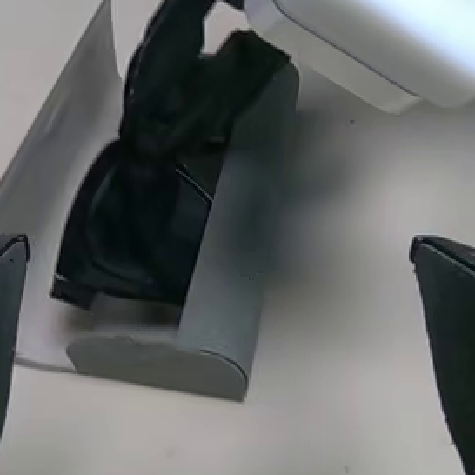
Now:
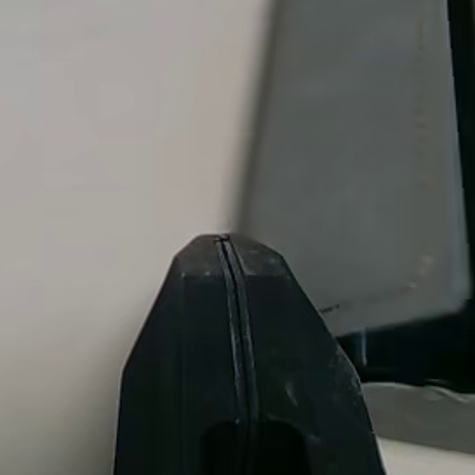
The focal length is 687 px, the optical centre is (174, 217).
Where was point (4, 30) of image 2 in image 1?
out of view
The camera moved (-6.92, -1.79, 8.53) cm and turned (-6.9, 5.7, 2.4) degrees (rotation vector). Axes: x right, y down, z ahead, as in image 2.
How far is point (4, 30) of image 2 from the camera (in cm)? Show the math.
Match in image 1: out of view, so can't triangulate
Estimated depth ~ 22.2 cm
